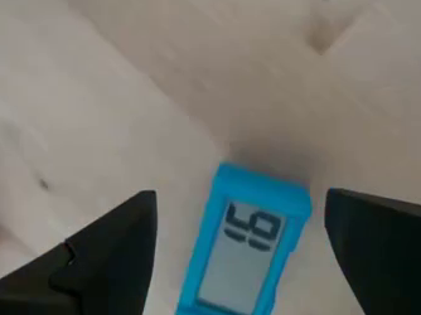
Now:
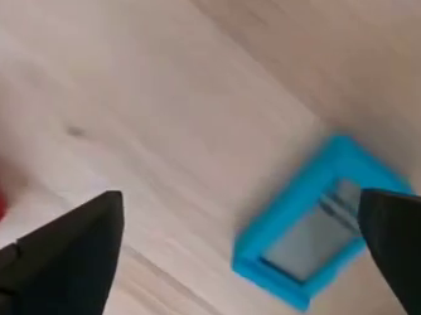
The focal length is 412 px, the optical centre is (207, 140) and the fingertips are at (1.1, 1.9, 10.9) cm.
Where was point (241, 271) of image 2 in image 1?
out of view
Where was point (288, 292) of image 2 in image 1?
out of view
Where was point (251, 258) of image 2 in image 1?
[189, 303]
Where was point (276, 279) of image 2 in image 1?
out of view
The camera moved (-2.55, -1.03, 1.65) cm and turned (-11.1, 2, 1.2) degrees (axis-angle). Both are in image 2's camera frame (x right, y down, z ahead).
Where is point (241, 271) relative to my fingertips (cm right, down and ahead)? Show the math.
In image 1: out of view, so can't triangulate
Estimated depth ≈ 16.3 cm
Right of the camera = (x - centre x) × depth / focal length = (241 - 207) × 16.3 / 412 = 1.3 cm
Down from the camera = (y - centre y) × depth / focal length = (271 - 140) × 16.3 / 412 = 5.2 cm
Offset = (right, down, depth) - fingertips = (1.3, 5.2, 16.3) - (1.1, 1.9, 10.9) = (0.2, 3.3, 5.4) cm
Would the fingertips close on that exact spot? no
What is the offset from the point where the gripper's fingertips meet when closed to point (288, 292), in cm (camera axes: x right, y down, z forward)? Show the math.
In image 1: out of view, so can't triangulate
Estimated depth ≈ 16.7 cm
Right of the camera = (x - centre x) × depth / focal length = (288 - 207) × 16.7 / 412 = 3.3 cm
Down from the camera = (y - centre y) × depth / focal length = (292 - 140) × 16.7 / 412 = 6.2 cm
Offset = (right, down, depth) - fingertips = (3.3, 6.2, 16.7) - (1.1, 1.9, 10.9) = (2.2, 4.3, 5.8) cm
Would the fingertips close on that exact spot? no
